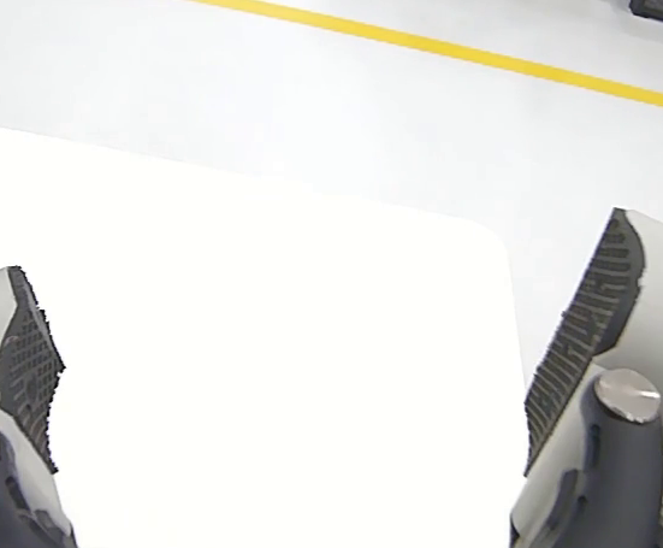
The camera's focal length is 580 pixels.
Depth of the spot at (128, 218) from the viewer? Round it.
40 cm or so.
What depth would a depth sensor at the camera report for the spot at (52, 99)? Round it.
Roughly 148 cm.
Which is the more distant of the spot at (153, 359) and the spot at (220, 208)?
The spot at (220, 208) is further.
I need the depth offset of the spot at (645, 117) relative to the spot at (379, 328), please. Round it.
148 cm farther.
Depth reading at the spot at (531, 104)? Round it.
That's 177 cm.
